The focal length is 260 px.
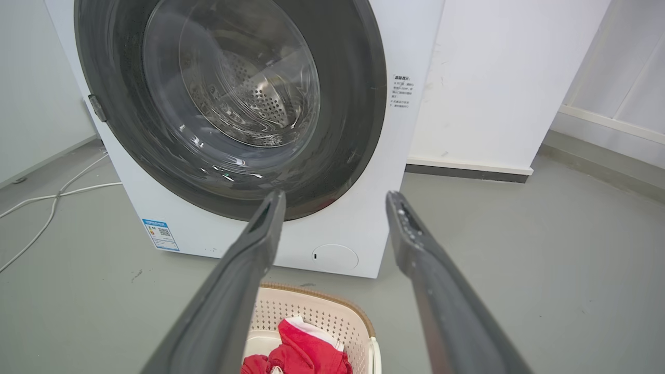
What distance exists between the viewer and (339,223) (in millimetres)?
564

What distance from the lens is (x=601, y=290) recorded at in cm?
65.3

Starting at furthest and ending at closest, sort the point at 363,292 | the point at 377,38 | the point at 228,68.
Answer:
the point at 363,292 → the point at 228,68 → the point at 377,38

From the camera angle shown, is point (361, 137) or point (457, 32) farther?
point (457, 32)

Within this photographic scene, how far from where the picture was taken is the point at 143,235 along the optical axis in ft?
2.644

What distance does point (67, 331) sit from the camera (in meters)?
0.546

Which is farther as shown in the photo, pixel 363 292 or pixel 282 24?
pixel 363 292

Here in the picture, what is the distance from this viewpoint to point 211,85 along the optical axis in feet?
1.577

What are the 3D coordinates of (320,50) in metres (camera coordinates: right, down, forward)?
(-0.014, -0.180, 0.344)

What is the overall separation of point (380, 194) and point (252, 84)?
1.043 ft

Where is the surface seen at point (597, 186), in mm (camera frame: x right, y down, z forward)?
(1203, 13, 1096)

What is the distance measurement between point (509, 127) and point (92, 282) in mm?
1459

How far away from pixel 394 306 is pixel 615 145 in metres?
1.588

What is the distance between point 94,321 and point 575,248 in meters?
1.358

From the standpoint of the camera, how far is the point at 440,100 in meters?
0.968

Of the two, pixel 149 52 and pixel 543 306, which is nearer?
pixel 149 52

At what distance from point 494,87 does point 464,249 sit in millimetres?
594

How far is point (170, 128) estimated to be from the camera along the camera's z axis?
0.482 m

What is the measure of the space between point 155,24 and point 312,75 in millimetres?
256

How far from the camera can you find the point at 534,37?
0.800 m

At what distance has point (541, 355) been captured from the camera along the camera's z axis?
52.3 centimetres

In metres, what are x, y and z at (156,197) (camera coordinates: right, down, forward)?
(-0.408, 0.032, 0.594)

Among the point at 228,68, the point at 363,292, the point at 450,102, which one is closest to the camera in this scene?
the point at 228,68
